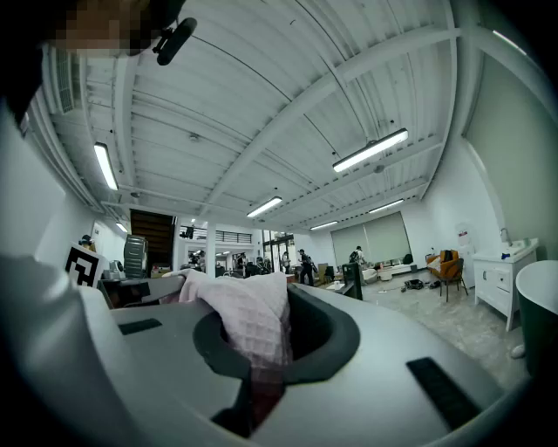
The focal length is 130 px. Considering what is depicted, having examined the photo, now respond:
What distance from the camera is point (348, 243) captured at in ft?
18.107

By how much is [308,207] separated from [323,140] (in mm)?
2538

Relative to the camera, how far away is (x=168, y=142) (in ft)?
4.681

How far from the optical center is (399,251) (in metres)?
4.071

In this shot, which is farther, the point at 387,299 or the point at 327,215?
the point at 327,215

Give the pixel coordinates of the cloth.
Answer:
[248,327]

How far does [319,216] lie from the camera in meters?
5.000

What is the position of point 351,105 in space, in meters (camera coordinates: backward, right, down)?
(-1.034, 0.750, -1.183)

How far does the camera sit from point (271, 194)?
318.0 cm

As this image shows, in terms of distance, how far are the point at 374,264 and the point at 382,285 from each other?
1.378 metres

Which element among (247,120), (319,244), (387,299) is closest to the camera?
(247,120)

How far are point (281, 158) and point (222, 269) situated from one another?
11.813 ft

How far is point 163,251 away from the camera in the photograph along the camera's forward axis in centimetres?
343.6

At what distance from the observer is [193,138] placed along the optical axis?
1.439 m

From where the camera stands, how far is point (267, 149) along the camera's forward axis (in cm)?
189.7

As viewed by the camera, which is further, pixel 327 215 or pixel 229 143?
pixel 327 215

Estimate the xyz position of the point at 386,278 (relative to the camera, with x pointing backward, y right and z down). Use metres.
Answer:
(-3.980, 4.051, 2.293)

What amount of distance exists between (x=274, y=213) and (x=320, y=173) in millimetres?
1980
